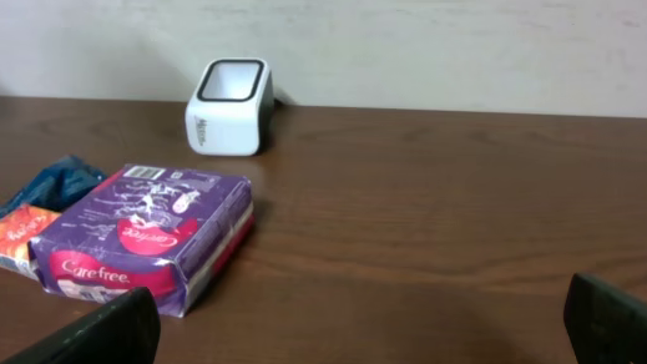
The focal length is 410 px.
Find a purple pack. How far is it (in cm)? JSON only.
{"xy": [150, 234], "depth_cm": 28.1}
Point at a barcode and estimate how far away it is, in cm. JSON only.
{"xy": [147, 172], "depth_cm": 34.9}
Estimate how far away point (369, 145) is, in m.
0.51
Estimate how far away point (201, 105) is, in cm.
46.5
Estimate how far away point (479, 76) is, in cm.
57.0
